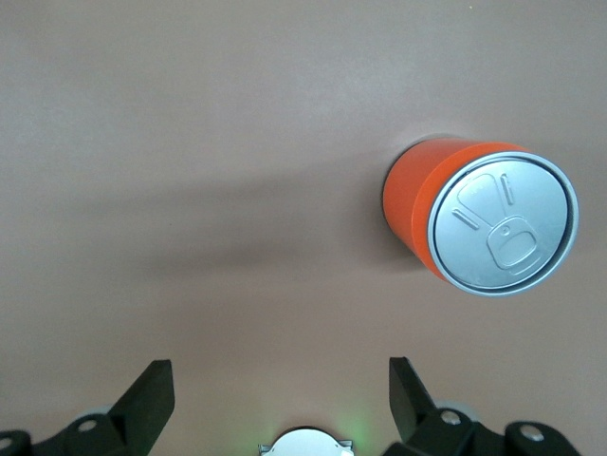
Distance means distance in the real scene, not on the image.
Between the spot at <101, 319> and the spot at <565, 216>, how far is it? 28.4 inches or so.
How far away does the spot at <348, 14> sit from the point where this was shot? Somewhere near 20.6 inches.
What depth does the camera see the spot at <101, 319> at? 25.7 inches, roughly.
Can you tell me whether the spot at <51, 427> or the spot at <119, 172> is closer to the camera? I'd say the spot at <119, 172>.
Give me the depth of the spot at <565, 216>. I'd say 15.7 inches.
